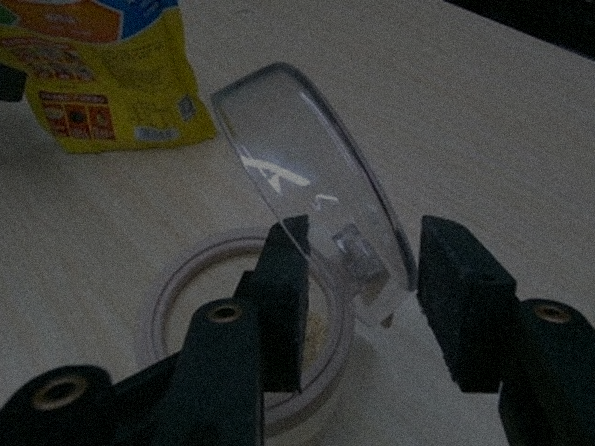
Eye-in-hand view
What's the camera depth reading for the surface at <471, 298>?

About 7.5 centimeters.

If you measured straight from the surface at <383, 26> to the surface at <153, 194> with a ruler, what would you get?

About 33.9 centimeters.

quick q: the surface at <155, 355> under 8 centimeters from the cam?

Nope.

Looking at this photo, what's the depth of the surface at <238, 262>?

About 18.1 centimeters.

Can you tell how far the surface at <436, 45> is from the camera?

About 44.8 centimeters.

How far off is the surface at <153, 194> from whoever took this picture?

About 31.5 centimeters.

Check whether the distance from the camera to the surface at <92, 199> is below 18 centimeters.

Nope.

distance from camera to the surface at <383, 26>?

About 47.3 centimeters.

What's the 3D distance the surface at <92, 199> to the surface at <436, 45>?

About 38.6 centimeters.

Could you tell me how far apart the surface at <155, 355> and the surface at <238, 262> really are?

About 5.7 centimeters.

